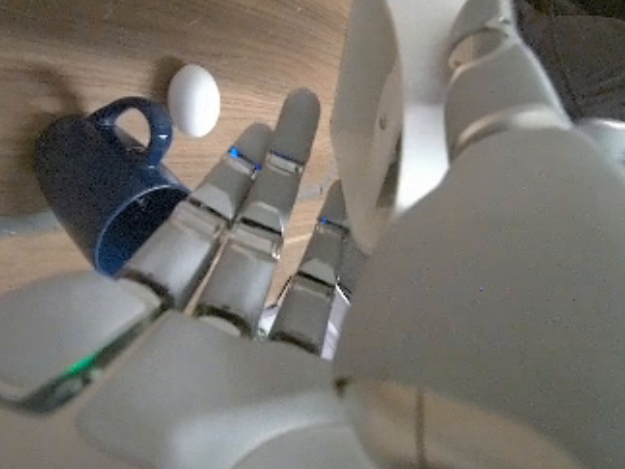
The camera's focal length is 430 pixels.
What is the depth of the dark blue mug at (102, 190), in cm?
30.1
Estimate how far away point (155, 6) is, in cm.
32.9
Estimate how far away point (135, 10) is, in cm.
31.9
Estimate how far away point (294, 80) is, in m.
0.51
